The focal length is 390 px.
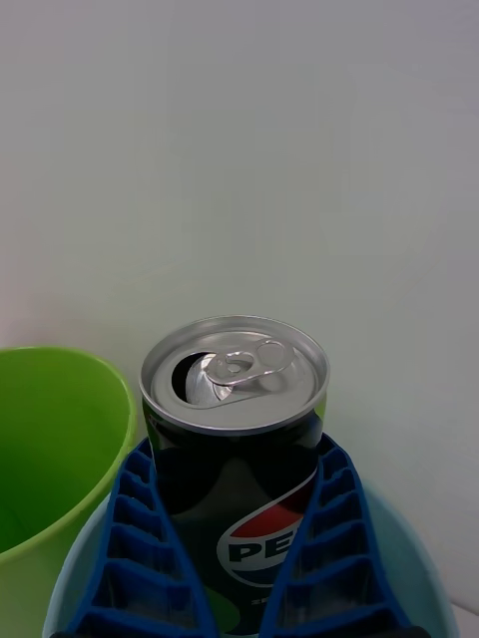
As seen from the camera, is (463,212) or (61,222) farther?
(61,222)

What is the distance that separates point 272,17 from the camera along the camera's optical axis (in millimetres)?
229

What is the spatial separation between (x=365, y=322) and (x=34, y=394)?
0.862 feet

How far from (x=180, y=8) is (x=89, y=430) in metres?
0.31

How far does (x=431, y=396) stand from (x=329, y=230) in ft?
0.48

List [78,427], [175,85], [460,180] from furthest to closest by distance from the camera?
1. [78,427]
2. [175,85]
3. [460,180]

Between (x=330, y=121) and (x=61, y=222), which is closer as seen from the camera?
(x=330, y=121)

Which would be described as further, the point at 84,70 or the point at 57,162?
the point at 57,162

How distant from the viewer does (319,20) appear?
221mm

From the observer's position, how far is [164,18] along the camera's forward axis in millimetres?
251

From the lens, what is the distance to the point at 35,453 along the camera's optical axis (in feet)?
1.08

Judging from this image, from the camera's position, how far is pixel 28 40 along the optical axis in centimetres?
29.2

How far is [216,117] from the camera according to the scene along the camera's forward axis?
26.7cm

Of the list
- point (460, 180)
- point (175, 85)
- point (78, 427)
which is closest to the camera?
point (460, 180)

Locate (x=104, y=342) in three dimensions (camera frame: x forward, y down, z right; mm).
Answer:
(419, 22, -140)

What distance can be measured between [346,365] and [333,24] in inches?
8.87

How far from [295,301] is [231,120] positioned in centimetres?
13.7

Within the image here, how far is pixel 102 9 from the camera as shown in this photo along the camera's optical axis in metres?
0.26

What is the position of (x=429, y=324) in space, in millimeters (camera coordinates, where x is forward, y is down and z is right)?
(273, 2, 136)

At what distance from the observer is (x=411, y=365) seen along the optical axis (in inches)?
11.47

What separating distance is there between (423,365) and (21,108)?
0.38 meters

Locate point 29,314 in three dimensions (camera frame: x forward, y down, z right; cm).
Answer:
(45.4, -0.9, -24.0)

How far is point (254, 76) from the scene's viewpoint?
0.807ft
